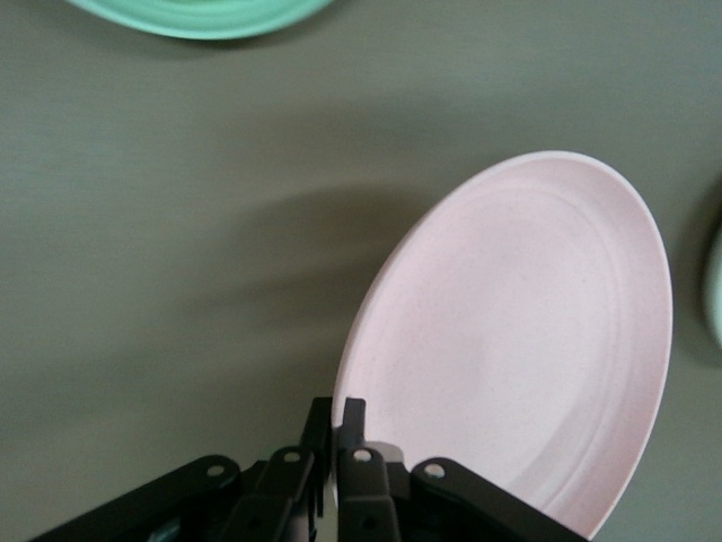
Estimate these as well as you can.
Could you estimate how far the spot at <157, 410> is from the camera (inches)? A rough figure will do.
10 inches
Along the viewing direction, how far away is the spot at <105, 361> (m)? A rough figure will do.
0.24 metres
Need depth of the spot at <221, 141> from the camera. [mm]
229 millimetres
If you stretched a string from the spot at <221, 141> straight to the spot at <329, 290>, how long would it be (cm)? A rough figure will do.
10 centimetres
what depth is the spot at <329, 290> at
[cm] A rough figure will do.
27 centimetres
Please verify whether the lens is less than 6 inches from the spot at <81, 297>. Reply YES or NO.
NO
